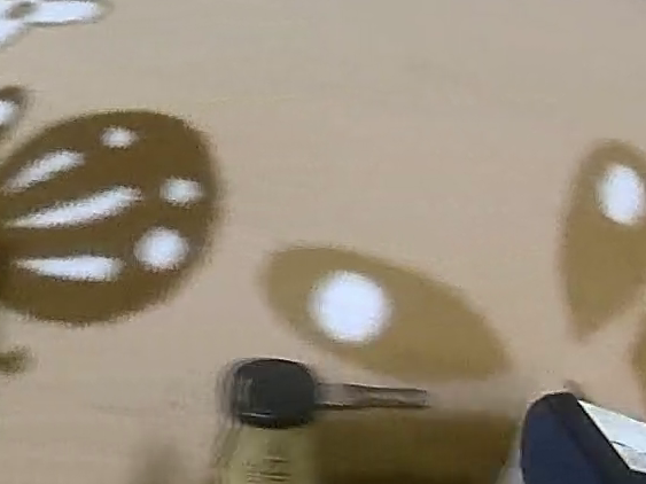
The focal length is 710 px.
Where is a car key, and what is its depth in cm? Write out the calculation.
Location: (266, 390)
Endpoints: (226, 393), (427, 393)
Size in the image = 427 - 226 = 201 px
True size ≈ 6.8 cm
Depth = focal length × true size / size in the image = 710 × 6.8 / 201 = 24.0 cm
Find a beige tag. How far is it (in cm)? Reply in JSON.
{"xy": [266, 473], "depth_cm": 21.5}
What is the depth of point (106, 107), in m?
0.335
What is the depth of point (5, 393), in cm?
24.5
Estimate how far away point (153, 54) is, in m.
0.359
